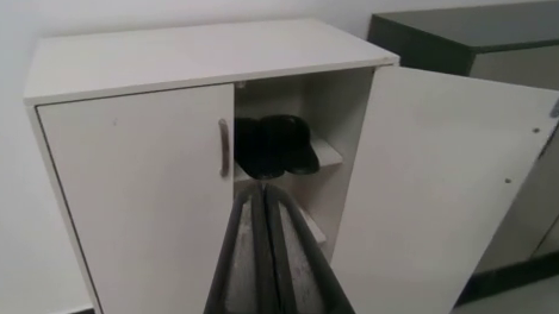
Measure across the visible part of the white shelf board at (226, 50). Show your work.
True size ≈ 53.7 cm
Endpoints: (28, 72), (354, 36)
Apparent size = √((354 - 28)² + (72 - 36)²) = 328 px
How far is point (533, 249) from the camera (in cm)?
118.2
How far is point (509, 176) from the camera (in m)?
0.635
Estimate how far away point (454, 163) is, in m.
0.662
